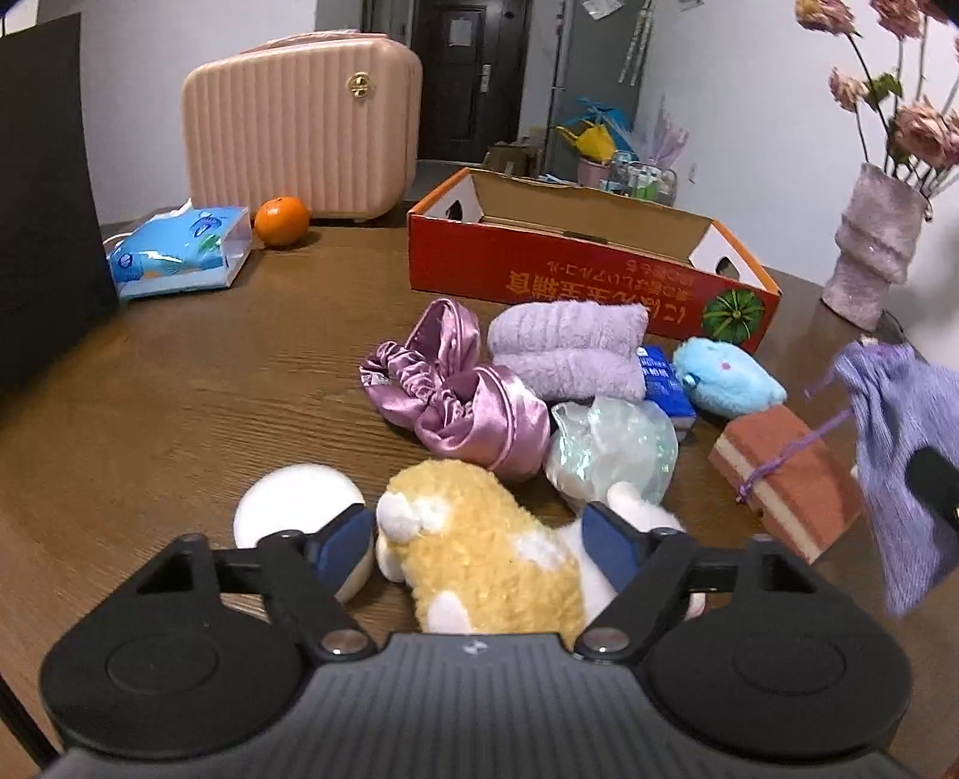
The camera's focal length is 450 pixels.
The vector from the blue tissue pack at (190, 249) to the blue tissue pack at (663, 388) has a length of 42cm.
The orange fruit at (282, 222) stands 5cm high.
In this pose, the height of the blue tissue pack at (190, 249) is 6cm.
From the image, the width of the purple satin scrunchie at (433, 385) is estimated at 5cm.
